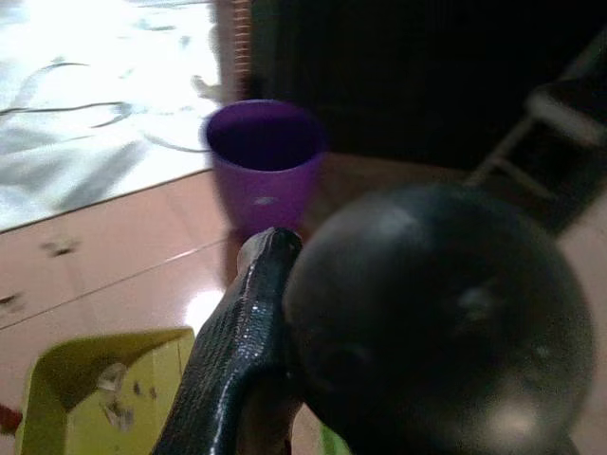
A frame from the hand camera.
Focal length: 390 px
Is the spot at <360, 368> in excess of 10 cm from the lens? No.
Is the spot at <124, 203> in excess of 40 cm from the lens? Yes.
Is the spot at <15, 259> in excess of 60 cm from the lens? Yes.
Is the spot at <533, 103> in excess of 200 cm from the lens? No.
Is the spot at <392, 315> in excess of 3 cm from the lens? Yes.
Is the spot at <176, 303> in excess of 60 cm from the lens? Yes.
